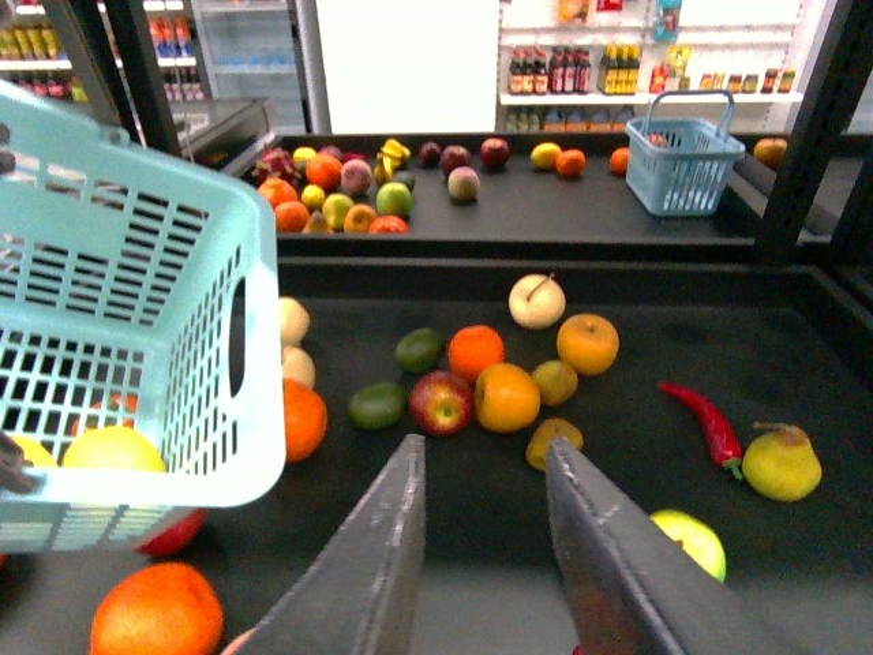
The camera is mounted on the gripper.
Prompt: Turn this picture upside down. Is the lemon at 109,446 then on the left or right of the red chilli at 704,420?
Response: Right.

Prompt: A vertical line starts at the photo's centre and slides sideways. To reach a side edge without ever crossing the lemon at 109,446, which way should it slide, right or left?
Response: Right.

Prompt: First claim: the red apple at 439,403 is closer to the camera than the lemon at 109,446. Second claim: the lemon at 109,446 is closer to the camera than the red apple at 439,403. Which should be accepted, the second claim or the first claim?
Response: The second claim.

Prompt: If a horizontal line swept up the image from its bottom edge, which would it touch first, the red apple at 439,403 or the green-yellow apple at 696,539?
Response: The green-yellow apple.

Prompt: Sweeping a sheet leftward across the whole view, which ends up covered last: the red apple at 439,403 or the red chilli at 704,420?
Response: The red apple.

